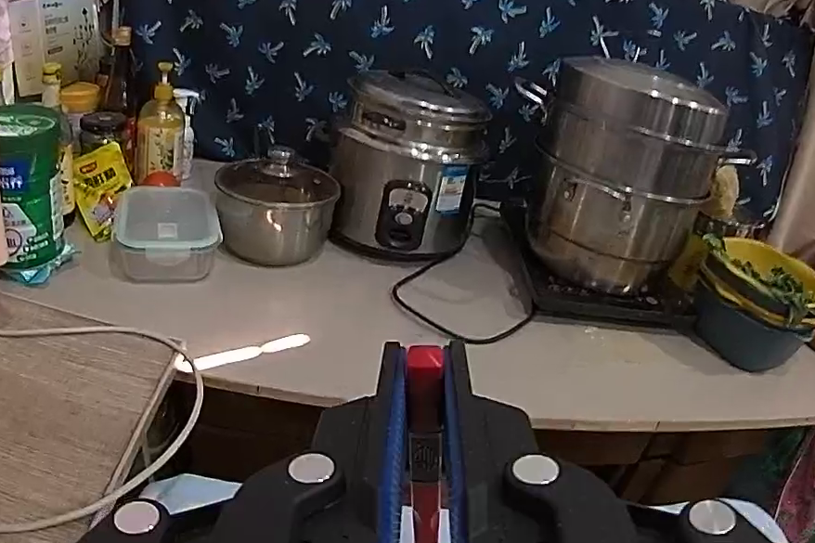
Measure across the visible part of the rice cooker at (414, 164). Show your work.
Physical size: about 22.2 cm
Opposite edges: (332, 157), (477, 171)
Size in pixels = sqrt((477 - 332)^2 + (171 - 157)^2) = 146 px
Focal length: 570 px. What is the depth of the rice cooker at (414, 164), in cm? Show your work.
Depth = focal length * physical size / size in pixels = 570 * 22.2 / 146 = 86.7 cm
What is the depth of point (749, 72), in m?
1.022
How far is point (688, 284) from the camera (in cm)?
88.8
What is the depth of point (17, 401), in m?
0.407
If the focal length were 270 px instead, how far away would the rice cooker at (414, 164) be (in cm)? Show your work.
Depth = focal length * physical size / size in pixels = 270 * 22.2 / 146 = 41.1 cm
